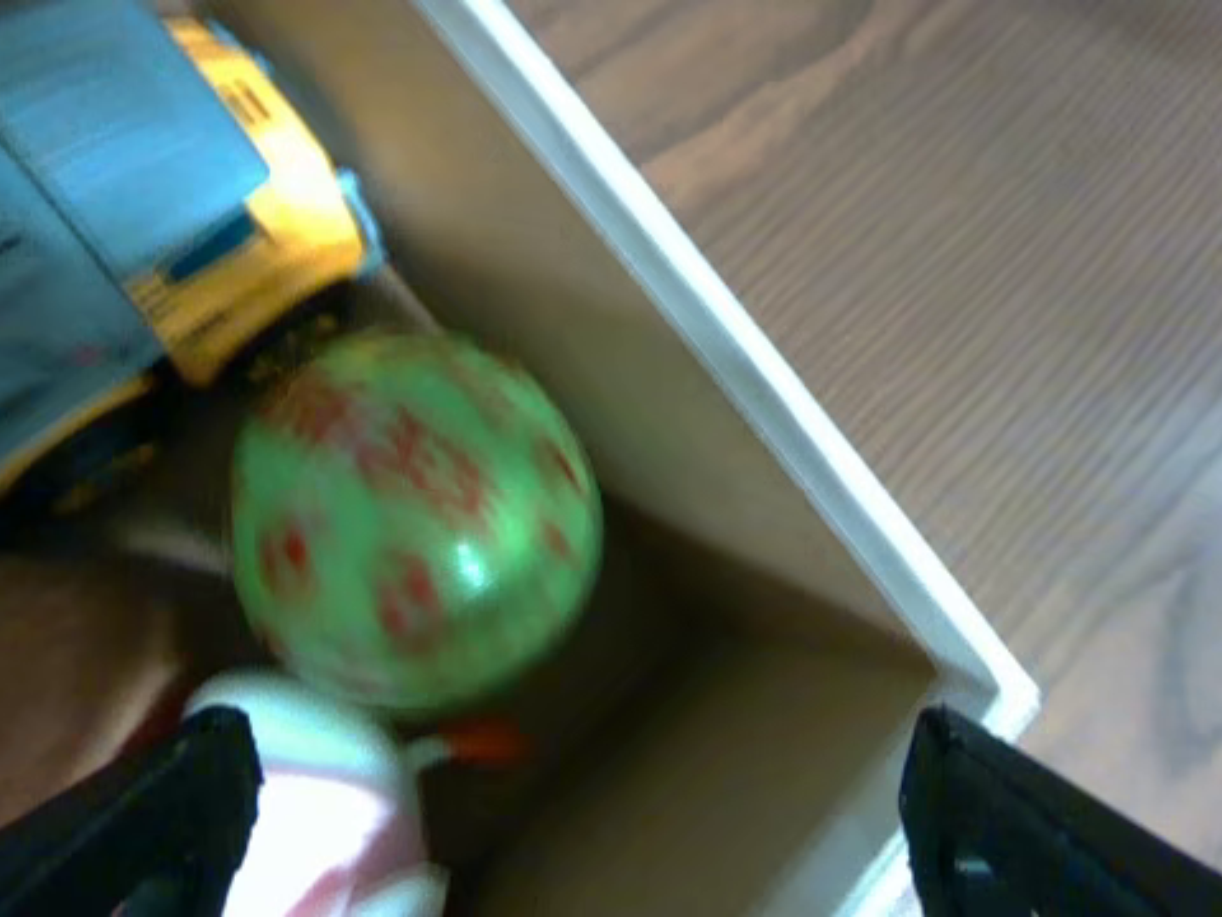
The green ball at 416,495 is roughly 5.9 cm across.
